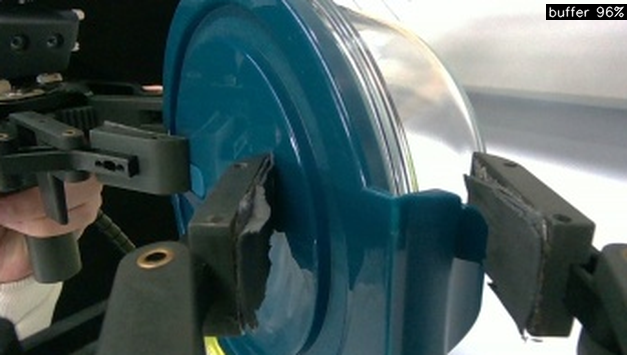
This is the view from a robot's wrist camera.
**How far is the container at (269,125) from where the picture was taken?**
0.095 meters.

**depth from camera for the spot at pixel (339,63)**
Estimated at 0.076 meters.

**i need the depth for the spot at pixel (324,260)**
0.084 meters or so.

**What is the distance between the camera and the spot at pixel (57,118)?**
Its depth is about 0.206 meters.

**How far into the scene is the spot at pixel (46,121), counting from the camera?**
I'd say 0.173 meters.

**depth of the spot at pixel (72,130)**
I'd estimate 0.165 meters.

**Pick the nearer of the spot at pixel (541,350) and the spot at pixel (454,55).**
The spot at pixel (541,350) is the nearer one.

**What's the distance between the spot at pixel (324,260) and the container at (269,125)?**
0.034 meters

